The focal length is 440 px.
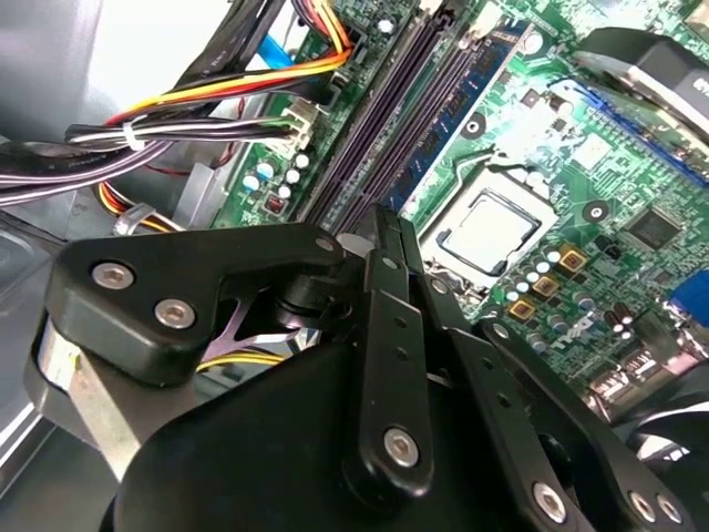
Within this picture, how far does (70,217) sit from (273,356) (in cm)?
11.8

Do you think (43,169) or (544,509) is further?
(43,169)

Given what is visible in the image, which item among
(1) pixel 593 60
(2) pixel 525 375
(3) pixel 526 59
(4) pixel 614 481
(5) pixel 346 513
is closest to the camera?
(5) pixel 346 513

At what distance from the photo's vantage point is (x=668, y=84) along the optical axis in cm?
11.7

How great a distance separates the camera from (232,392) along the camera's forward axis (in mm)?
71

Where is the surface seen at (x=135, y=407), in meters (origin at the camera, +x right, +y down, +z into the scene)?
(-0.035, 0.023, 0.069)

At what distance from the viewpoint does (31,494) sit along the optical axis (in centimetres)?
19.5

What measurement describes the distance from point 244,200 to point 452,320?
139mm

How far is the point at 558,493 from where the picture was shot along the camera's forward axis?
2.76 inches

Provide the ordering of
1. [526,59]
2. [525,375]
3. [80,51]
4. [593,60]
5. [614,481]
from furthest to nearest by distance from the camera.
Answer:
[80,51], [526,59], [593,60], [525,375], [614,481]

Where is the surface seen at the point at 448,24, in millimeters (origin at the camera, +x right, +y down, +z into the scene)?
(36, -90, 165)

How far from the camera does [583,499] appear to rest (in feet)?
0.286

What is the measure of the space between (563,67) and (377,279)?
0.431ft

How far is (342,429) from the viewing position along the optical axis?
71 mm

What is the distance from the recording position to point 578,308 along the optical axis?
239 mm

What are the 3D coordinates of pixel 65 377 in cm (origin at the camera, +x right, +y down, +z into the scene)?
(-5.1, 2.0, 7.7)

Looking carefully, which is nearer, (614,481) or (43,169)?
(614,481)

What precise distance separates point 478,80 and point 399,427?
14.6 cm

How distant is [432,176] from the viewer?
8.16 inches

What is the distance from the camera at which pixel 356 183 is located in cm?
20.6

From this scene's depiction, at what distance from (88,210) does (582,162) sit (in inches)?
8.75

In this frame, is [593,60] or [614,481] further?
[593,60]

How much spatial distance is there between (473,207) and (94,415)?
0.577 feet
